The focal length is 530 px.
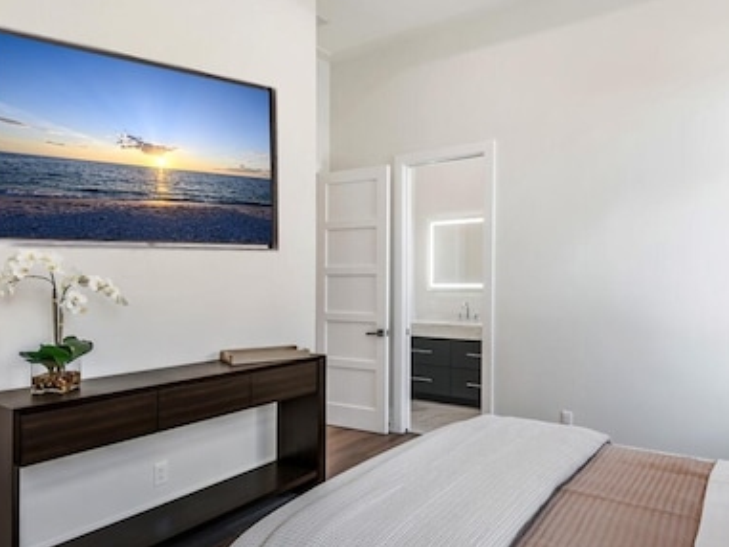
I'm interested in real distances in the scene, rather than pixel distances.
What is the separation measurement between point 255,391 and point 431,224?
11.3 ft

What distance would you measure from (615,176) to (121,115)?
2.82m

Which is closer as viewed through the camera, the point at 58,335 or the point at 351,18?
the point at 58,335

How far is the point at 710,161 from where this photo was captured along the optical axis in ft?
9.53

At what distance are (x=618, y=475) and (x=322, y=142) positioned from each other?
375cm

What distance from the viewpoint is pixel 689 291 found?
2.99 meters

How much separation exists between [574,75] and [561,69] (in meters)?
0.11

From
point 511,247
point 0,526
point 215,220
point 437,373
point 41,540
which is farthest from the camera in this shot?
point 437,373

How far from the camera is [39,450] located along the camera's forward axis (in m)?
2.00

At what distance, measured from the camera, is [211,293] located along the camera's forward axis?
2.99m

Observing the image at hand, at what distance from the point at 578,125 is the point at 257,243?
221cm

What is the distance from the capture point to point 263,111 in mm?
3183

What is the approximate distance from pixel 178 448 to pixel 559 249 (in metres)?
2.57

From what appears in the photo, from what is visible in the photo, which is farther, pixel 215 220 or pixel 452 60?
pixel 452 60

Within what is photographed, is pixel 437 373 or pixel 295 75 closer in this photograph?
pixel 295 75

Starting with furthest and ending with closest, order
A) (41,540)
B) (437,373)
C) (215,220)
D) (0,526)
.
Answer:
1. (437,373)
2. (215,220)
3. (41,540)
4. (0,526)

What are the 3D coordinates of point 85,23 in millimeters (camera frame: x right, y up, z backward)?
(-1226, 1117, -2480)

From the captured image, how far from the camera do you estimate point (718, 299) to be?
289 centimetres

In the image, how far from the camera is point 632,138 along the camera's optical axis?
125 inches

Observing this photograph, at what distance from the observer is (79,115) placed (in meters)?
2.50

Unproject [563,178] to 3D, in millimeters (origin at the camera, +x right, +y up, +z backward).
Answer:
(1356, 644, -3463)

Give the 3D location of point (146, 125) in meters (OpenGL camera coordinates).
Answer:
(-1.05, 0.74, -2.73)

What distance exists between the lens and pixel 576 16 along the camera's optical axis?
340cm
